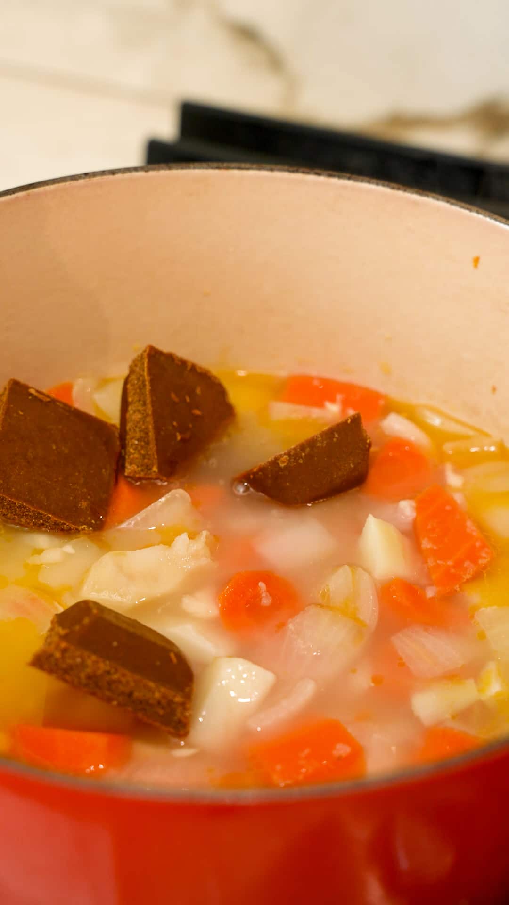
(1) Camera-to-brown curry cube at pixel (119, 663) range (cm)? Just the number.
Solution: 35
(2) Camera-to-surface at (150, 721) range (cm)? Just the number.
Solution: 36
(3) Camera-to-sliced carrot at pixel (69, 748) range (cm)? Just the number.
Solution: 36
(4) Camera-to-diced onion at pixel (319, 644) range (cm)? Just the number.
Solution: 39
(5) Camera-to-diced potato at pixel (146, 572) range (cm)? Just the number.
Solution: 41
